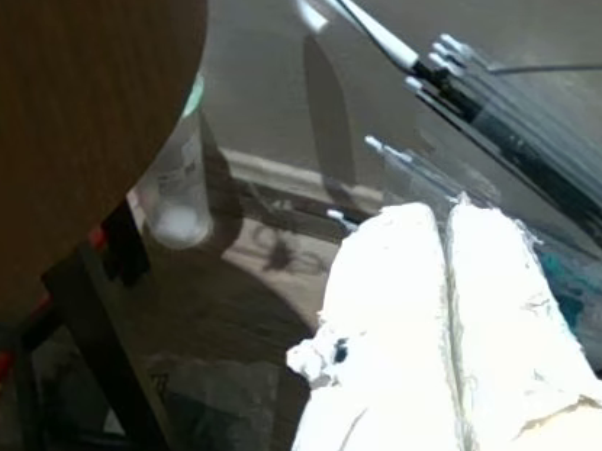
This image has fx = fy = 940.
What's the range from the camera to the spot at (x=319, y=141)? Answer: about 0.859 m
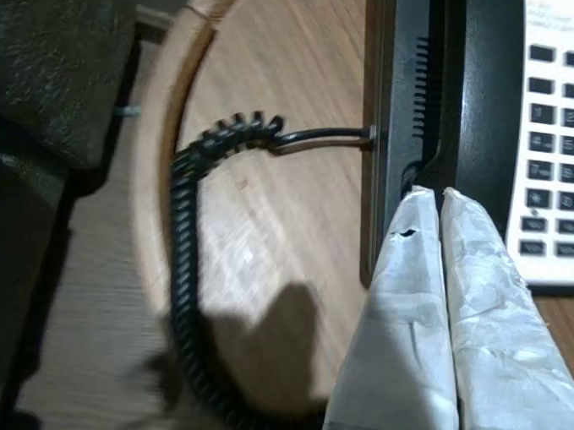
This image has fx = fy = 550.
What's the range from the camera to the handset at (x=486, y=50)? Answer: about 0.246 m
